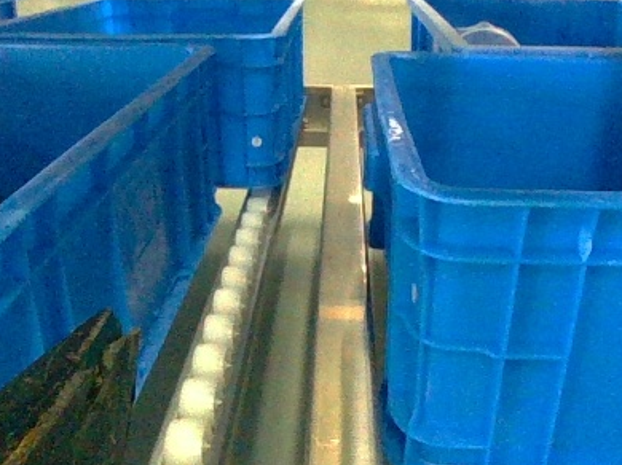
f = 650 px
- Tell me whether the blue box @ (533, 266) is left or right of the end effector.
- right
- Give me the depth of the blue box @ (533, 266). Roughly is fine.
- 27cm
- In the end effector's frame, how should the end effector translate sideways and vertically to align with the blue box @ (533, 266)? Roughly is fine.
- 7cm to the right, then 10cm down
